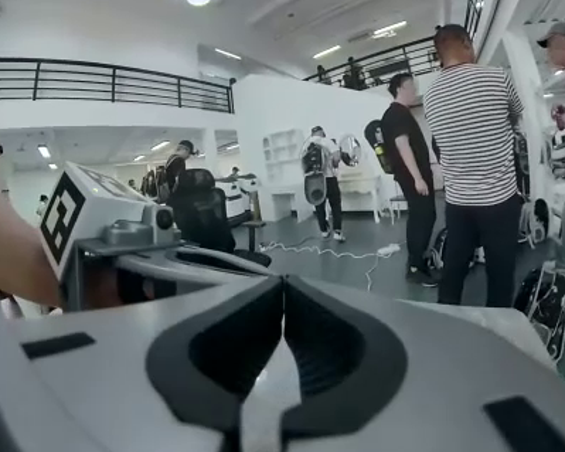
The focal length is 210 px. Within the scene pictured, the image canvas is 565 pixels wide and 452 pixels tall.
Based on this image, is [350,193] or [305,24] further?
[305,24]

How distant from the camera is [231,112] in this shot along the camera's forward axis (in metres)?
5.188

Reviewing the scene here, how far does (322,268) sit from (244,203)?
9.583ft

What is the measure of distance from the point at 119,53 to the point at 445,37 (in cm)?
568.6

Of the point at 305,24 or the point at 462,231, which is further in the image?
the point at 305,24

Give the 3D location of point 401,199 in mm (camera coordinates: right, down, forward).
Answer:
(1896, -361, 3127)

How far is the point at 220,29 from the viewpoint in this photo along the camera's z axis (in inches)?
177.61

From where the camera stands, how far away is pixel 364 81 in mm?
4476

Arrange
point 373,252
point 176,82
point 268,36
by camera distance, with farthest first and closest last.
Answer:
1. point 268,36
2. point 176,82
3. point 373,252

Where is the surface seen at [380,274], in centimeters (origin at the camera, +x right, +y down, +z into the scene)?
(92.1, 48.9, 197.9)

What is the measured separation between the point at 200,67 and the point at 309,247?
6141 mm

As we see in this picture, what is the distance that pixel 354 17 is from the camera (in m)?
4.650

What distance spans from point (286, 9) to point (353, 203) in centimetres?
616.3

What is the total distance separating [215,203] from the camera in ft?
5.959

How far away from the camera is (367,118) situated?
3.443 meters

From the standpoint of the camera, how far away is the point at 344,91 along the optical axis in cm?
349.2

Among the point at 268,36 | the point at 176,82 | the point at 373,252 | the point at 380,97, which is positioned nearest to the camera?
the point at 373,252

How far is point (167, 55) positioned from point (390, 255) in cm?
616.6

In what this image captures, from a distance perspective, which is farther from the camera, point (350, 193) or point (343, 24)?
point (343, 24)

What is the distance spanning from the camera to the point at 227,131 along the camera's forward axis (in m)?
5.173

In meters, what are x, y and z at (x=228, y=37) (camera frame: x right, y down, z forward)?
(-1.750, -5.670, 4.809)

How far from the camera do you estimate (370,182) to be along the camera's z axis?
3461mm

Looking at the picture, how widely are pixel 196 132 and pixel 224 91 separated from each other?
1541 mm
